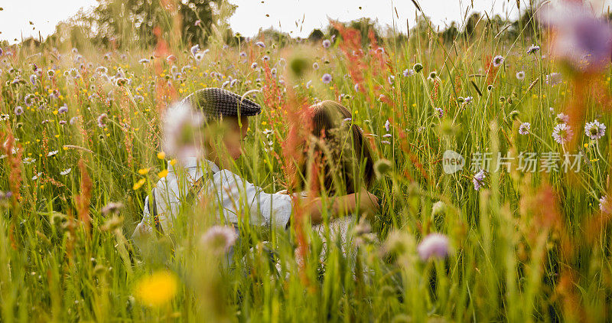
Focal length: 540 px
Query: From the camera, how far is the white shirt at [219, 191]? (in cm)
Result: 156.7 cm
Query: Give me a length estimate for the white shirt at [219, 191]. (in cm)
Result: 39.8 cm
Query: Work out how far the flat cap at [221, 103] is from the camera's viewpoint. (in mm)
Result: 1816 mm
